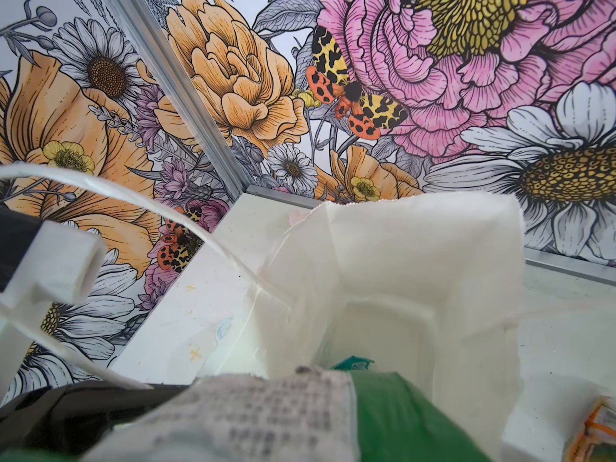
The depth at the spot at 461,44 is 27.0 cm.
The depth gap between the spot at 436,423 and the farther spot at 407,38 is 22.6 cm.
The spot at 276,58 lies at roughly 39.4 cm from the camera.
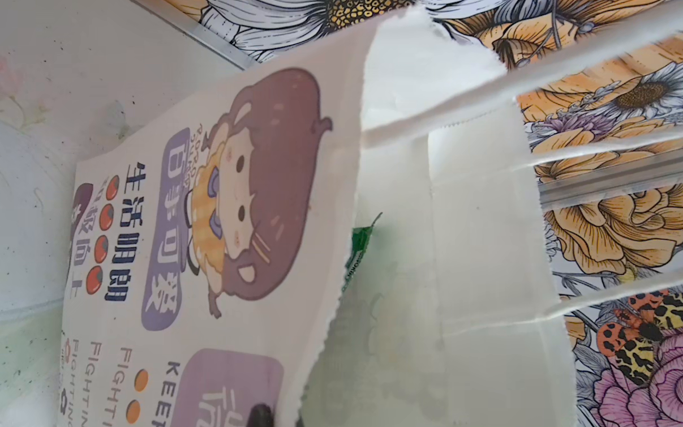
The depth at the spot at 674,143 is 71.5 cm.
The depth gap between the spot at 343,268 and the farther spot at 574,218 is 73.2 cm.
The spot at 463,10 lies at roughly 43.7 cm from the camera.
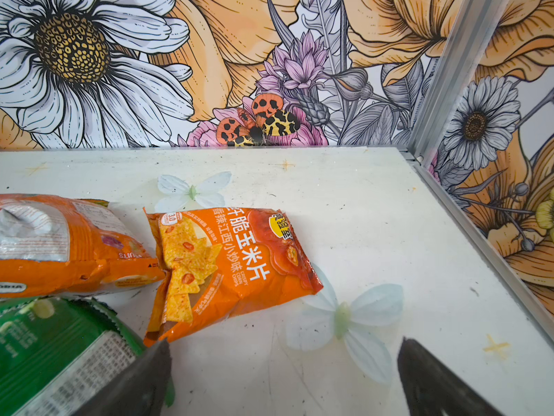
The depth at the spot at 470,355 is 17.3 cm.
The depth gap between the spot at 46,400 and the farther spot at 209,41 is 25.1 cm.
The spot at 61,284 lies at roughly 16.9 cm from the camera.
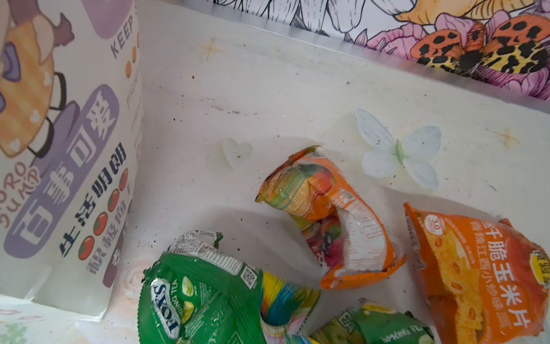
The depth at the spot at 174,162 is 30.5 cm.
The depth gap between the spot at 220,192 and the farther spot at 363,67 is 11.4 cm.
The spot at 425,56 lies at roughly 45.5 cm from the camera.
